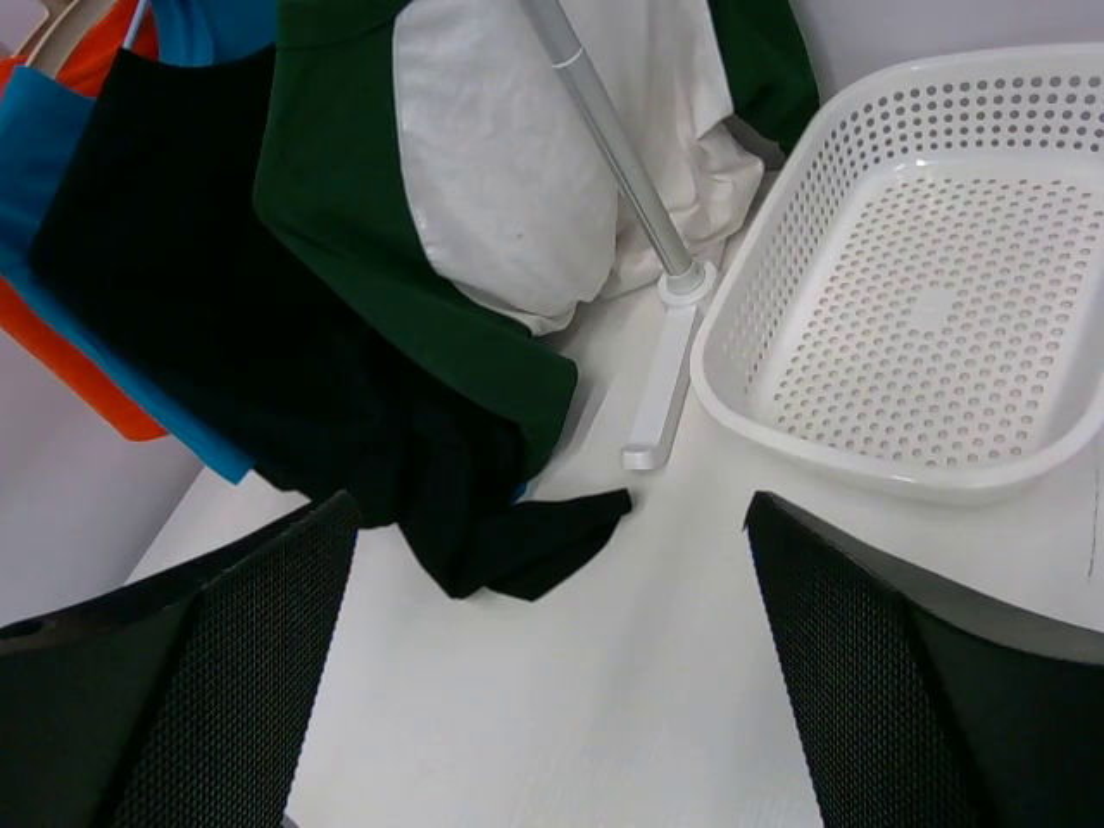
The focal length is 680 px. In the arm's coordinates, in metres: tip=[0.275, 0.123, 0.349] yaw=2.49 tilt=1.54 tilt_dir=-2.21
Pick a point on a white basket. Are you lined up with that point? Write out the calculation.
White basket: pixel (903, 337)
Spot straight below the gripper: (820, 757)
Gap right in the picture ≈ 0.124 m
Gap up in the picture ≈ 0.272 m
Picture right, in the arm's axes = (cos(yaw), sin(yaw)) = (cos(2.49), sin(2.49)) = (-0.795, 0.606)
Picture up, in the arm's axes = (-sin(yaw), cos(yaw)) = (-0.606, -0.795)
Move = gap right × picture right + gap up × picture up = 0.124 × (-0.795, 0.606) + 0.272 × (-0.606, -0.795) = (-0.263, -0.141) m
Target = tip + move = (0.275, 0.123) + (-0.263, -0.141) = (0.012, -0.018) m
Length of the move = √((-0.263)² + (-0.141)²) = 0.298 m
Lined up (within 0.02 m)? 0.298 ≥ 0.02, so no
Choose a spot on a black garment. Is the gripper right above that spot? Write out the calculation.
Black garment: pixel (150, 245)
Spot straight below the gripper: (820, 757)
Gap right in the picture ≈ -0.327 m
Gap up in the picture ≈ 0.297 m
Picture right, in the arm's axes = (cos(yaw), sin(yaw)) = (cos(2.49), sin(2.49)) = (-0.795, 0.606)
Picture up, in the arm's axes = (-sin(yaw), cos(yaw)) = (-0.606, -0.795)
Move = gap right × picture right + gap up × picture up = -0.327 × (-0.795, 0.606) + 0.297 × (-0.606, -0.795) = (0.080, -0.434) m
Target = tip + move = (0.275, 0.123) + (0.080, -0.434) = (0.355, -0.311) m
Length of the move = √(0.080² + (-0.434)²) = 0.441 m
Lined up (within 0.02 m)? 0.441 ≥ 0.02, so no
